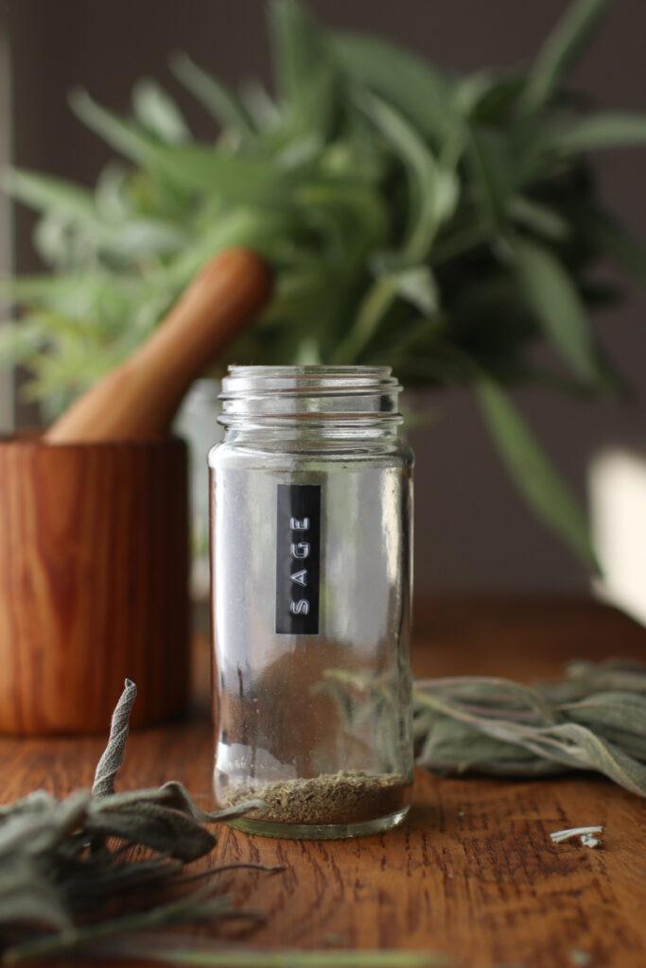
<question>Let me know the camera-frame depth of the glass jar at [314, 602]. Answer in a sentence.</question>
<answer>The estimated depth of the glass jar at [314, 602] from the camera is 392 millimeters.</answer>
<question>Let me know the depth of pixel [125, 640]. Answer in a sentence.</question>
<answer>The estimated depth of pixel [125, 640] from the camera is 490 millimeters.</answer>
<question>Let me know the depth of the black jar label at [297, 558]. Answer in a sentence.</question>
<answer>The estimated depth of the black jar label at [297, 558] from the camera is 392 millimeters.</answer>
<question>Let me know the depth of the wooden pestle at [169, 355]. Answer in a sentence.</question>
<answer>The estimated depth of the wooden pestle at [169, 355] from the camera is 505 millimeters.</answer>
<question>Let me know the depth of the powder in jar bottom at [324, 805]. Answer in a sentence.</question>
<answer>The estimated depth of the powder in jar bottom at [324, 805] from the camera is 392 millimeters.</answer>
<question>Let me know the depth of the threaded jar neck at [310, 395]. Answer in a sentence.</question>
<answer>The estimated depth of the threaded jar neck at [310, 395] from the camera is 394 millimeters.</answer>
